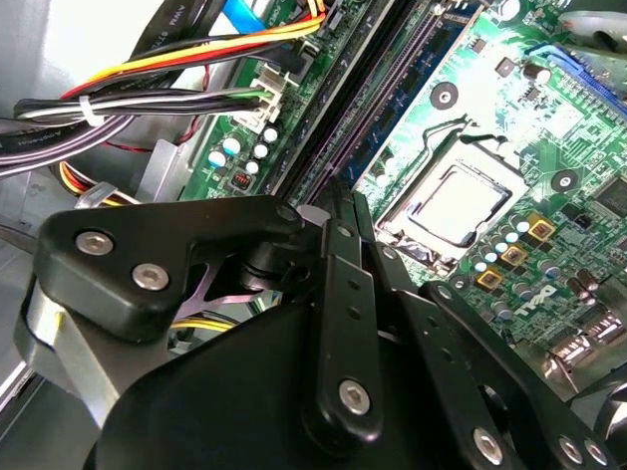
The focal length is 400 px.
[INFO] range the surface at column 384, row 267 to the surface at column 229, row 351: 6 centimetres
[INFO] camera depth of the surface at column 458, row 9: 15 centimetres
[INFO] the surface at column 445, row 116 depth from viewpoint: 17 centimetres
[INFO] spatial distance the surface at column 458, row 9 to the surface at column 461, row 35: 1 centimetre
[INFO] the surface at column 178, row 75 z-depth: 13 centimetres
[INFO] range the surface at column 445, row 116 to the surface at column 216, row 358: 15 centimetres
